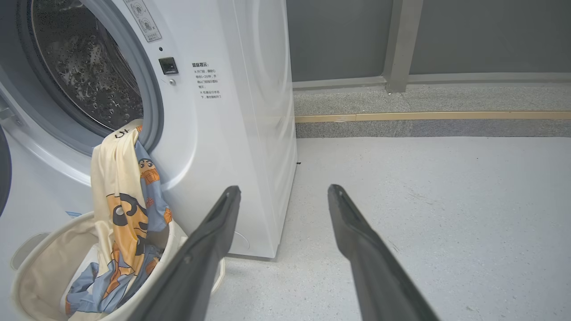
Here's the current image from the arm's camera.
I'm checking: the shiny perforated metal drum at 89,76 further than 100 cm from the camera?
No.

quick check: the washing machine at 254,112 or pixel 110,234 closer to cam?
The washing machine at 254,112.

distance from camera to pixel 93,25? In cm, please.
Roughly 56.5 cm.

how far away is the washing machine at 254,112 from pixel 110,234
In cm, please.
Roughly 38.1 cm.

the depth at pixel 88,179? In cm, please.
Roughly 49.4 cm.

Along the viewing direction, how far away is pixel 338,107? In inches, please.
Roughly 39.4 in.

